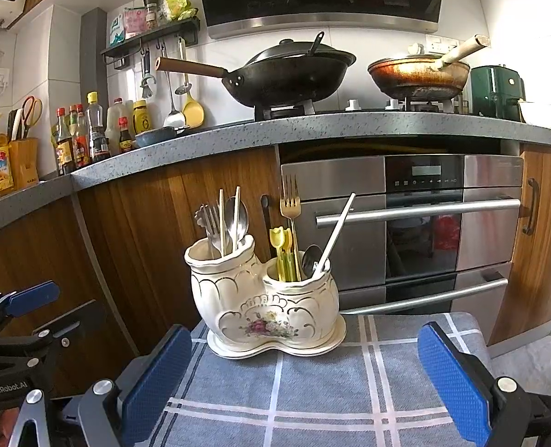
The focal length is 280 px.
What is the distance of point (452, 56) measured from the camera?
1.608 ft

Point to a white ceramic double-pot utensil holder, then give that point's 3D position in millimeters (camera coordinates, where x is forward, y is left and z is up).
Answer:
(264, 302), at (310, 13, -89)

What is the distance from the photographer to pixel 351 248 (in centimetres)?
57.4

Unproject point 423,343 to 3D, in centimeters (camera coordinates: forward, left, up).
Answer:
(9.8, -6.1, -4.9)

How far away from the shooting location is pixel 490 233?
0.552m

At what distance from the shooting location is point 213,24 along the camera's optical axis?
843 mm

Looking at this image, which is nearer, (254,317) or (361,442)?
(361,442)

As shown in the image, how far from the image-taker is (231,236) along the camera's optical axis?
355mm

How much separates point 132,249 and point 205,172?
0.253 m

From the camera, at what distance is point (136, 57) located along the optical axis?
928mm

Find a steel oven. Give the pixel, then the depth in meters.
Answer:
(420, 220), 0.551 meters

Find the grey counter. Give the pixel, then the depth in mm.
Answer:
(306, 128), 475 mm

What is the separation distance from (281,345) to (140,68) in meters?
1.158

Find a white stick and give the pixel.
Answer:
(336, 234)

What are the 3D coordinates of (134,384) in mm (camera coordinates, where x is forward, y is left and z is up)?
(70, 46, -49)

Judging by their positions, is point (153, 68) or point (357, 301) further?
point (153, 68)

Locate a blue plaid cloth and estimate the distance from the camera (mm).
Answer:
[328, 431], 225 mm

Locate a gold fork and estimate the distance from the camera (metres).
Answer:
(290, 211), 0.383 metres

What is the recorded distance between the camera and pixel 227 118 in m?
1.033

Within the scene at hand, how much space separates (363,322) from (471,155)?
0.444 m

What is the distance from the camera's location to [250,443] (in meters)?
0.222

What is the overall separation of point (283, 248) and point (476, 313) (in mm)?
647

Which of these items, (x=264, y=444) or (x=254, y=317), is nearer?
(x=264, y=444)
